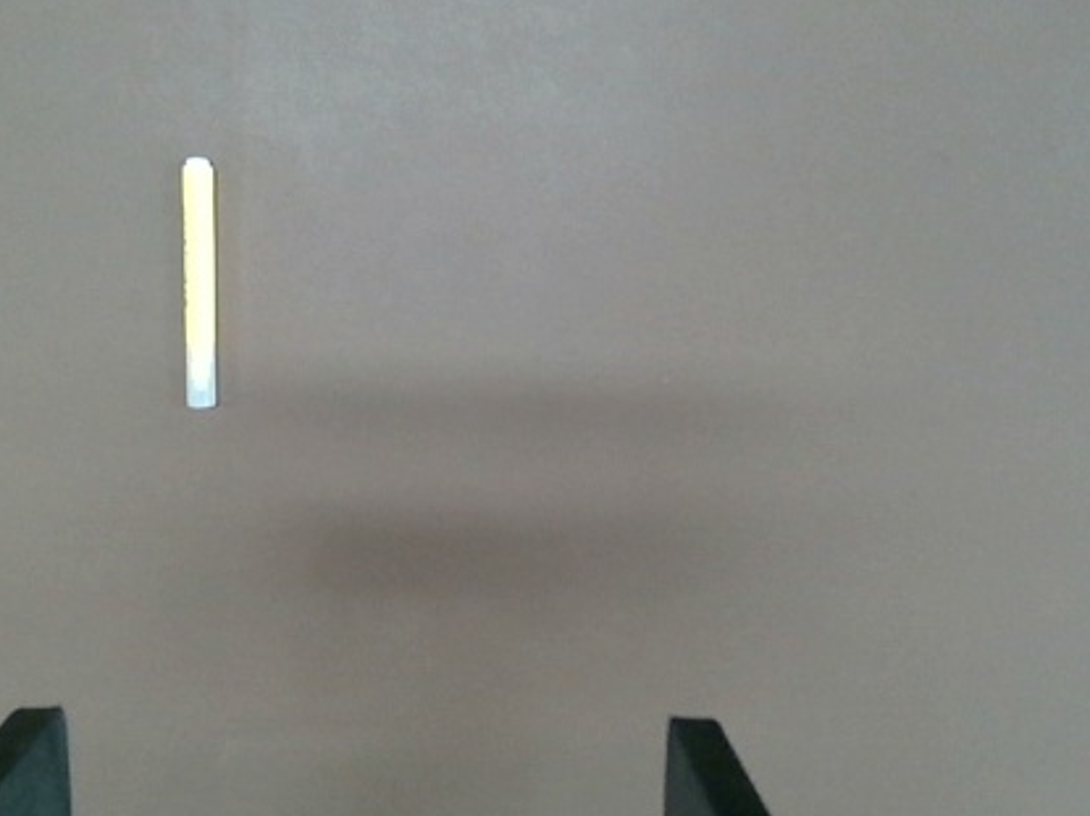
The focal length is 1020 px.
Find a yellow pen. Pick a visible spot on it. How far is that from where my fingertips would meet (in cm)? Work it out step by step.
Where the fingertips would meet: at (375, 735), depth ~ 16.4 cm
Yellow pen: at (195, 282), depth ~ 54.3 cm
Forward = object depth - fingertip depth = 54.3 - 16.4 = 37.9 cm
Right of the fingertips ~ -12.1 cm
Down from the fingertips ~ -10.5 cm
Straight-line distance = sqrt(forward**2 + right**2 + down**2) = sqrt(37.9**2 + (-12.1)**2 + (-10.5)**2) = 41.1 cm
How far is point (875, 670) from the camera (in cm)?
58.3
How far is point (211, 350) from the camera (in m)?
0.55
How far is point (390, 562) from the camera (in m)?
0.57
